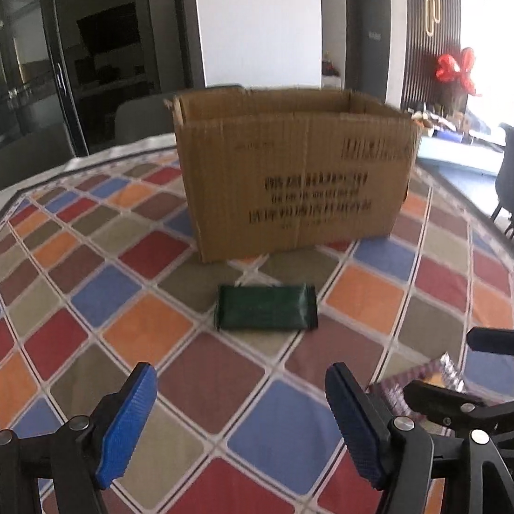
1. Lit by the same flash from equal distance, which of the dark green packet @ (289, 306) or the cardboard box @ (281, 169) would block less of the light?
the dark green packet
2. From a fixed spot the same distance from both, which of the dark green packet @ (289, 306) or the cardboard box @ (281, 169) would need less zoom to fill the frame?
the cardboard box
